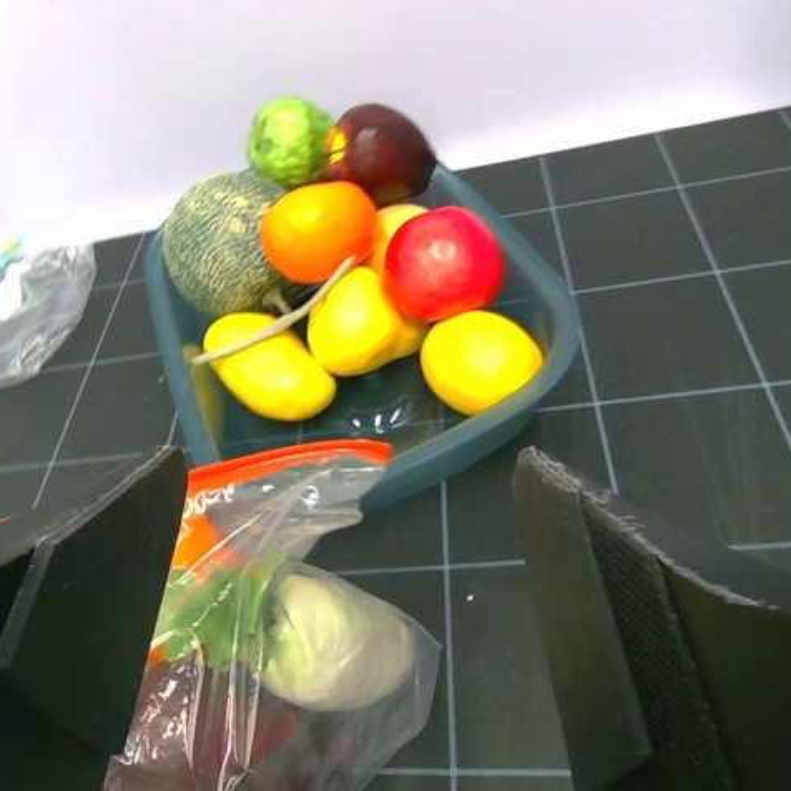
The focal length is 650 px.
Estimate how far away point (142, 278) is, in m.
0.657
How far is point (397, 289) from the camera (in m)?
0.429
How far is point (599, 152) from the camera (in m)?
0.601
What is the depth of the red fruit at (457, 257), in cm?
41.7
